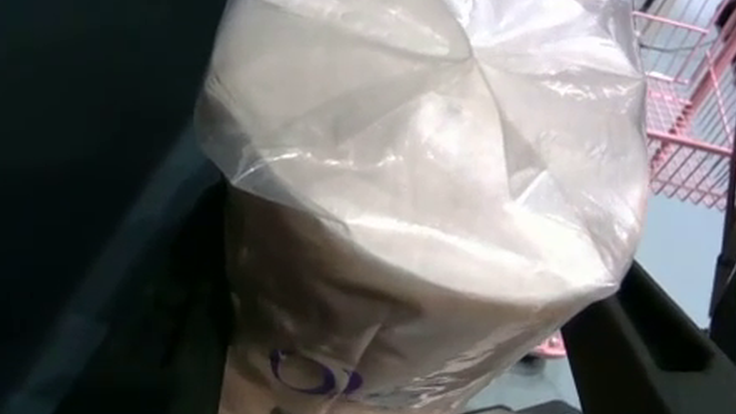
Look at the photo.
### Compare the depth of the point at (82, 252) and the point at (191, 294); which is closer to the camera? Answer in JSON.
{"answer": "point at (191, 294)"}

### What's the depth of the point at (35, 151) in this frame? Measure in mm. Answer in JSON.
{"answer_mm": 281}

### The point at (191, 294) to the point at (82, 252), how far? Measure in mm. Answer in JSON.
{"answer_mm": 187}

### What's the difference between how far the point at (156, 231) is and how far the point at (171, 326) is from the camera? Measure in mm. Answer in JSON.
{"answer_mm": 176}

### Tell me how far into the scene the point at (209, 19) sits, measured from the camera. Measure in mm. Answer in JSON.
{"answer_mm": 358}

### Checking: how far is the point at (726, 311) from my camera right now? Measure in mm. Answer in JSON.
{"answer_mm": 398}

